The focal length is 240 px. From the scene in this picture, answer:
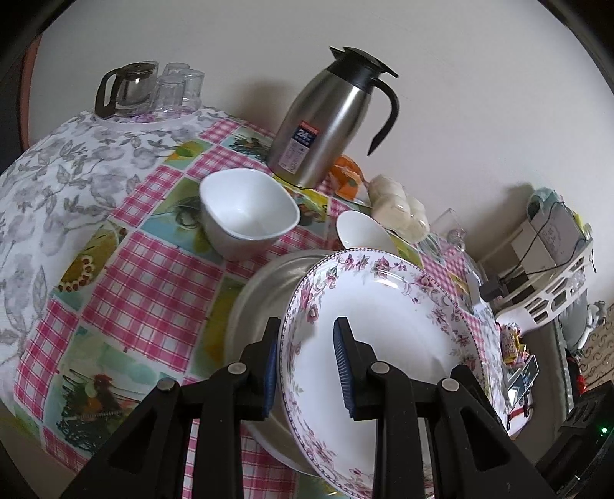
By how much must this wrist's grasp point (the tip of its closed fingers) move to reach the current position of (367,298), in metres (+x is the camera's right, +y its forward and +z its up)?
(0.048, 0.049, 0.008)

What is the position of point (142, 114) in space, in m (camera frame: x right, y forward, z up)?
(-0.327, 0.314, 0.300)

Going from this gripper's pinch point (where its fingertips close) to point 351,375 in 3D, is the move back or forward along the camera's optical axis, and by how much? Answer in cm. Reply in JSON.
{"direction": "back", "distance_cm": 5.4}

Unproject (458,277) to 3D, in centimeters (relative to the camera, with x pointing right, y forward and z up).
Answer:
(42.2, 55.7, -3.7)

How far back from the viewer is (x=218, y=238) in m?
0.231

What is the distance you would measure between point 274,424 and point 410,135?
2.078 ft

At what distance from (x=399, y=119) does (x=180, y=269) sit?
56.5 centimetres

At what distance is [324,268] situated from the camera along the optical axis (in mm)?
144

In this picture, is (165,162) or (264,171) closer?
(165,162)

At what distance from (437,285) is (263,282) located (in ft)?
0.510

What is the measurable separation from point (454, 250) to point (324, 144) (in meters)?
0.378

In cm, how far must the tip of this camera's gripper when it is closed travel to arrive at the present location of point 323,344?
2.2

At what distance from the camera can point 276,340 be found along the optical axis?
0.099 meters

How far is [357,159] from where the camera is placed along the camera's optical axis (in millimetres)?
559

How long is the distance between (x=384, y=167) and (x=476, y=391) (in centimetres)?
57.4

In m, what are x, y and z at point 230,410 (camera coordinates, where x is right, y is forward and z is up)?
(-0.022, 0.056, -0.043)

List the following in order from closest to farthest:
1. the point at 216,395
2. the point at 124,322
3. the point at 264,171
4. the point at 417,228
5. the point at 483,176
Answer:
1. the point at 216,395
2. the point at 124,322
3. the point at 264,171
4. the point at 417,228
5. the point at 483,176

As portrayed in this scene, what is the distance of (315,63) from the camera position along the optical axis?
39.3 cm

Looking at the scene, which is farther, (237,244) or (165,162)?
(165,162)

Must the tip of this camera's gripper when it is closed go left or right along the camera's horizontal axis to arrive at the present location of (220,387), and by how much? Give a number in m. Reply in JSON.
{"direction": "left", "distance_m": 0.027}

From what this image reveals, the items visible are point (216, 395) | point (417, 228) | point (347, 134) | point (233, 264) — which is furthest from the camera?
point (417, 228)

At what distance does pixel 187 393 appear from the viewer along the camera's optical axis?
0.213 feet

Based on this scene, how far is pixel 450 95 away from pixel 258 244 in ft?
1.935

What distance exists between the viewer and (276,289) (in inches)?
8.43

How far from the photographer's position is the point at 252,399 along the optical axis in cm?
6.7

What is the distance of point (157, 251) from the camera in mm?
224

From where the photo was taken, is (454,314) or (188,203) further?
(188,203)
